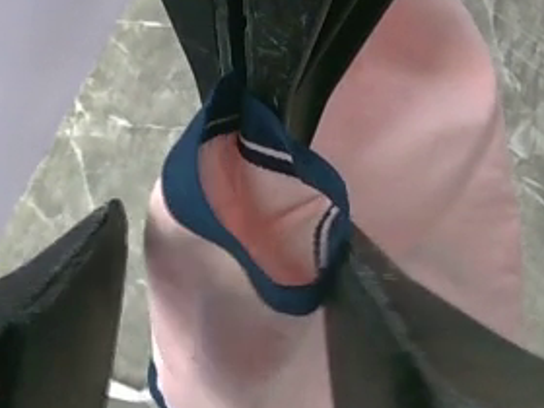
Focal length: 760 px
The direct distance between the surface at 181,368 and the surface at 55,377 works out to 68 mm.
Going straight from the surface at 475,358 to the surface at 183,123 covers 571 mm.
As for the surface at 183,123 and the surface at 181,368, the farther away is the surface at 183,123.
